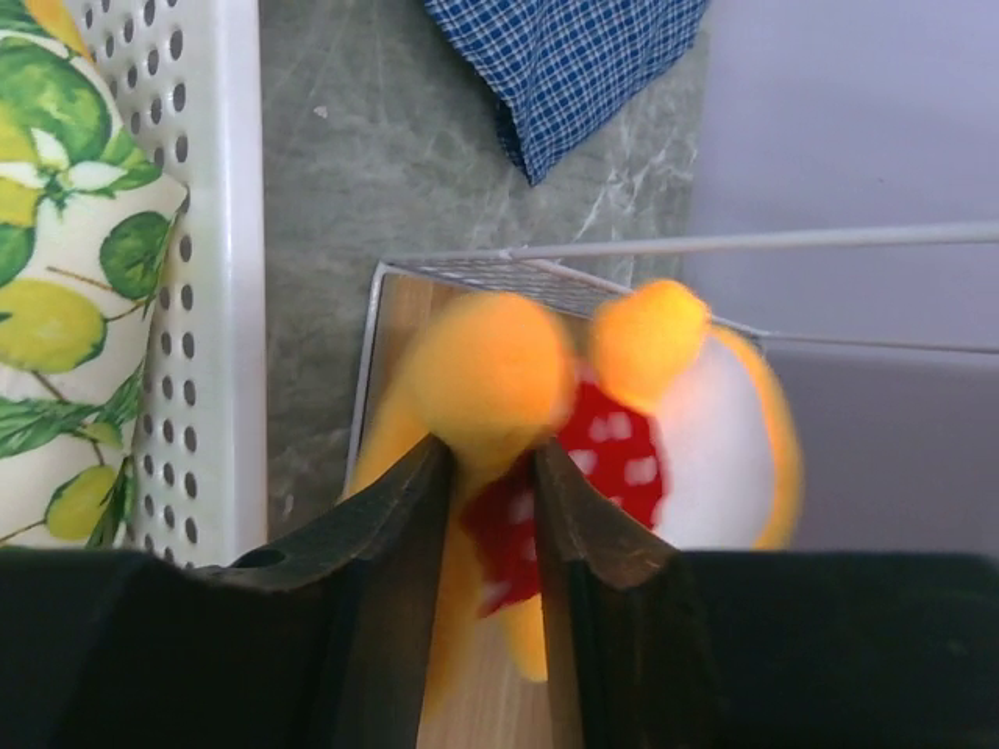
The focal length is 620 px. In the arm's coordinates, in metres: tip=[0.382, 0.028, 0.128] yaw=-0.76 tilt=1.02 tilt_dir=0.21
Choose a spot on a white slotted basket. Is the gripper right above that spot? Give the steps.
White slotted basket: pixel (178, 61)
Spot straight below the gripper: (489, 447)
Gap right in the picture ≈ -0.054 m
Gap up in the picture ≈ 0.089 m
Picture right, in the arm's axes = (cos(yaw), sin(yaw)) = (cos(-0.76), sin(-0.76)) = (0.725, -0.689)
Picture up, in the arm's axes = (-sin(yaw), cos(yaw)) = (0.689, 0.725)
Move = gap right · picture right + gap up · picture up = -0.054 · (0.725, -0.689) + 0.089 · (0.689, 0.725) = (0.022, 0.102) m
Target = tip + move = (0.382, 0.028) + (0.022, 0.102) = (0.404, 0.130) m
Distance to move = √(0.022² + 0.102²) = 0.104 m
Lined up (within 0.02 m)? 0.104 ≥ 0.02, so no
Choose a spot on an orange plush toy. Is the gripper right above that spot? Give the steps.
Orange plush toy: pixel (671, 417)
Spot straight below the gripper: (489, 447)
Gap right in the picture ≈ 0.052 m
Gap up in the picture ≈ 0.004 m
Picture right, in the arm's axes = (cos(yaw), sin(yaw)) = (cos(-0.76), sin(-0.76)) = (0.725, -0.689)
Picture up, in the arm's axes = (-sin(yaw), cos(yaw)) = (0.689, 0.725)
Move = gap right · picture right + gap up · picture up = 0.052 · (0.725, -0.689) + 0.004 · (0.689, 0.725) = (0.040, -0.033) m
Target = tip + move = (0.382, 0.028) + (0.040, -0.033) = (0.422, -0.005) m
Distance to move = √(0.040² + (-0.033)²) = 0.052 m
Lined up (within 0.02 m)? 0.052 ≥ 0.02, so no
